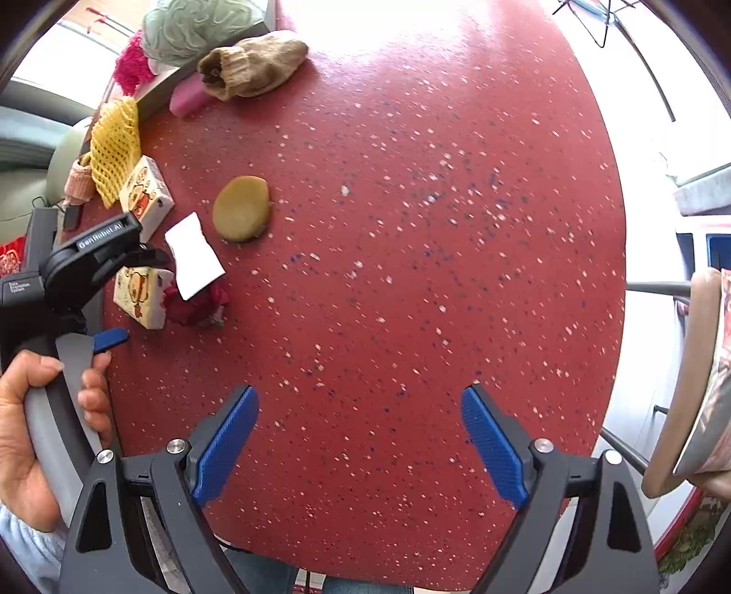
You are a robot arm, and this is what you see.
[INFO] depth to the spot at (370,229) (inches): 6.8
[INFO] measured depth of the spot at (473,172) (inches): 6.3
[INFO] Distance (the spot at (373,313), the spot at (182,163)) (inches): 8.8
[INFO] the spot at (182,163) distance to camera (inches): 7.8
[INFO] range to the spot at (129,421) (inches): 9.4
